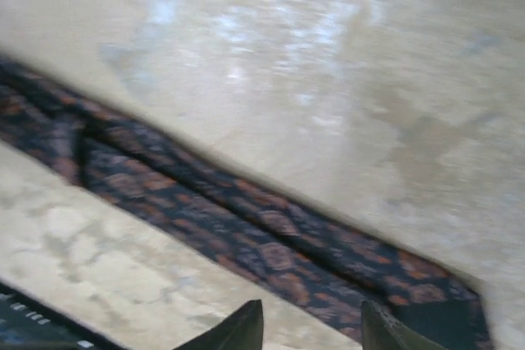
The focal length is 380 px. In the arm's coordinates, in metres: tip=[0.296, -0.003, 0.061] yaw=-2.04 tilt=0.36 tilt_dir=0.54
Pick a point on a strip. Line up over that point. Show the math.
Strip: at (326, 265)
Spot straight below the gripper: (342, 234)
Offset right in the picture ≈ -0.007 m
Offset up in the picture ≈ -0.023 m
Picture right, in the arm's axes = (cos(yaw), sin(yaw)) = (cos(-2.04), sin(-2.04)) = (-0.452, -0.892)
Picture up, in the arm's axes = (-sin(yaw), cos(yaw)) = (0.892, -0.452)
Move = offset right × picture right + offset up × picture up = -0.007 × (-0.452, -0.892) + (-0.023) × (0.892, -0.452) = (-0.017, 0.017) m
Target = tip + move = (0.296, -0.003) + (-0.017, 0.017) = (0.279, 0.014) m
Distance to move = √((-0.017)² + 0.017²) = 0.024 m
Lined up before moving (within 0.02 m)? 0.024 ≥ 0.02, so no
